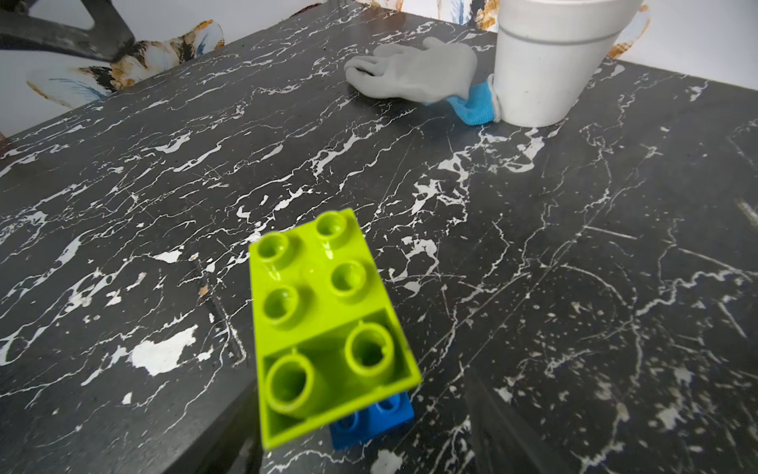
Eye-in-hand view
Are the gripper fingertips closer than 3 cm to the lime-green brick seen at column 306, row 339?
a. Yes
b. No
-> b
